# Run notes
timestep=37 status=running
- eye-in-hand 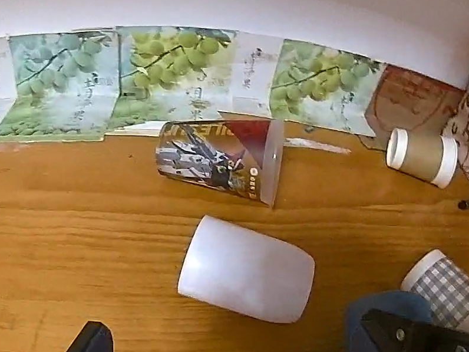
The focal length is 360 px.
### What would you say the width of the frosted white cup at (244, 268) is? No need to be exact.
About 6 cm, judging by the image.

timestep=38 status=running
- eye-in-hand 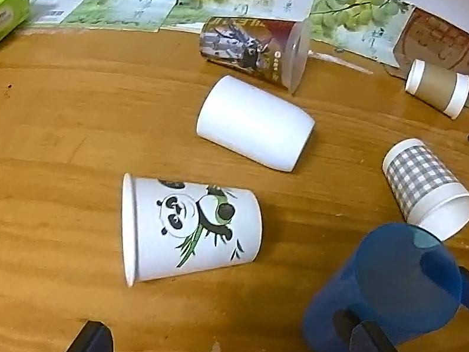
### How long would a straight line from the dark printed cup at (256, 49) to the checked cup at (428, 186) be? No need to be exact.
That's roughly 22 cm.

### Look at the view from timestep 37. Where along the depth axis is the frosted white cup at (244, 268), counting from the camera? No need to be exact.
Its depth is about 24 cm.

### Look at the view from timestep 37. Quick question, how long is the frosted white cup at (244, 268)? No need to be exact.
I'd guess 9 cm.

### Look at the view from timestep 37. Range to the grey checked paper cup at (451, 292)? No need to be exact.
25 cm from the camera.

